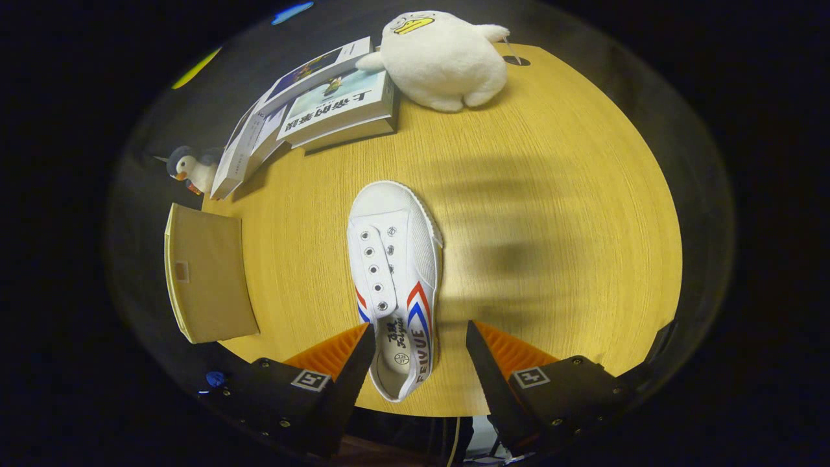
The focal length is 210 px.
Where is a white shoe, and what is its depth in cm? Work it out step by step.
Position in the image: (393, 234)
Endpoints: (356, 295), (437, 285)
Span in the image = sqrt((437 - 356)^2 + (295 - 285)^2) = 82 px
Real span: about 7.4 cm
Distance from the camera = focal length * real span / span in the image = 210 * 7.4 / 82 = 19.0 cm
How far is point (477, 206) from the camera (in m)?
0.219
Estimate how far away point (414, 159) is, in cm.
24.2
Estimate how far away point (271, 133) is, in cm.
23.8
